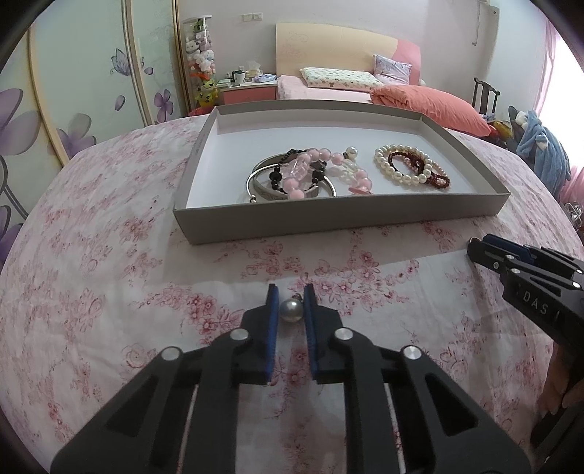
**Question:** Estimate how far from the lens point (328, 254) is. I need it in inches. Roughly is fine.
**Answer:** The camera is 6 inches from point (328, 254).

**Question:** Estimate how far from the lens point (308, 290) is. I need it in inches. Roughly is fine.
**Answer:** The camera is 4 inches from point (308, 290).

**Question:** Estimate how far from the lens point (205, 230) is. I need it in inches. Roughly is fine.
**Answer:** The camera is 5 inches from point (205, 230).

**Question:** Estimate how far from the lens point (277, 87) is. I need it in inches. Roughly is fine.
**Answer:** The camera is 59 inches from point (277, 87).

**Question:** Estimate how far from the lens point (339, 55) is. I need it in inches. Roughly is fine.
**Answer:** The camera is 60 inches from point (339, 55).

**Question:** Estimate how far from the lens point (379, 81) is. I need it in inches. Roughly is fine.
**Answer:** The camera is 57 inches from point (379, 81).

